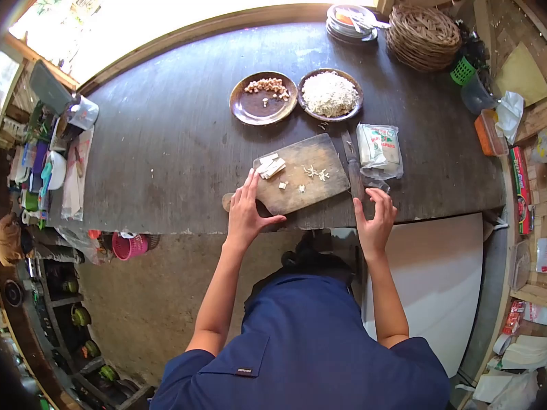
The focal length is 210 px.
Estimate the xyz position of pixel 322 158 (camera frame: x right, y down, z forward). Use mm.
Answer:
(124, -117, 513)

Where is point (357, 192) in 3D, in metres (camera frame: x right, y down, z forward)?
(0.207, -0.029, 0.486)

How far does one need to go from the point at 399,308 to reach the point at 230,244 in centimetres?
41.7

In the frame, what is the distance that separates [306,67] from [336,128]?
0.775 feet

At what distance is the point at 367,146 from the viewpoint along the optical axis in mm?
478

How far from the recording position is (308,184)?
1.702 feet

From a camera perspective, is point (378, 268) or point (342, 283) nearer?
point (378, 268)

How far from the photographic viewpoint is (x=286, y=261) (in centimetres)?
144.4

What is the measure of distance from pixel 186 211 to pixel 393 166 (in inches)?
22.81

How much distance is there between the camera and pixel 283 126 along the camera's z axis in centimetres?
55.3

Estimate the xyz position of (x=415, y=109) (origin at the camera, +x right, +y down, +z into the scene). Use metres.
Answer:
(0.443, -0.298, 0.495)

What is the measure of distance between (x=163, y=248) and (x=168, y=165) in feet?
4.25

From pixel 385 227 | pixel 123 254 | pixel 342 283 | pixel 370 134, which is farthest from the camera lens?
pixel 123 254

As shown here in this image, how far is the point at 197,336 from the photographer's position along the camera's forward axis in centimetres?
36.2

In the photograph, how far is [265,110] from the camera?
1.800 ft

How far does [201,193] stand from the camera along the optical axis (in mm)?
566

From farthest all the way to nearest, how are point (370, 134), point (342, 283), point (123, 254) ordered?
point (123, 254) → point (342, 283) → point (370, 134)

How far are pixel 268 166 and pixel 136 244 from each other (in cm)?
161.5

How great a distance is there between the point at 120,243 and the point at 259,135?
1.67m

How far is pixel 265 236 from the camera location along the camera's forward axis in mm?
1492

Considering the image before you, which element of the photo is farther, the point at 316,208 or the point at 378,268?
the point at 316,208

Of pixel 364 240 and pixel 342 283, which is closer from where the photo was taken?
pixel 364 240

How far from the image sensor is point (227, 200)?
53.9cm
